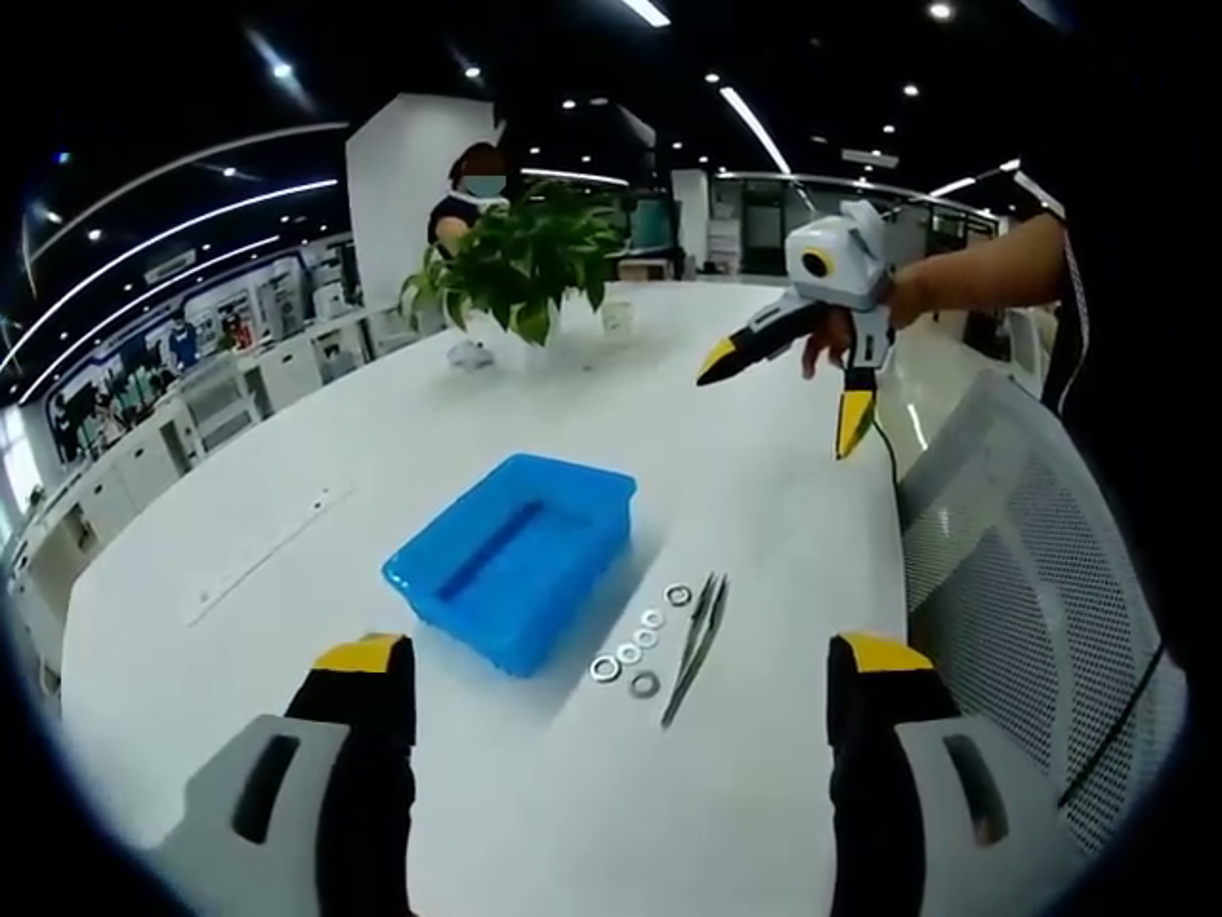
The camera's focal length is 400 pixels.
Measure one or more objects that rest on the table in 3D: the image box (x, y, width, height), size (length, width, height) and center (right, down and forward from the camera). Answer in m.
blue plastic tray: [382, 455, 254, 221], [0.171, 0.127, 0.053], [-0.069, 0.070, 0.285] m

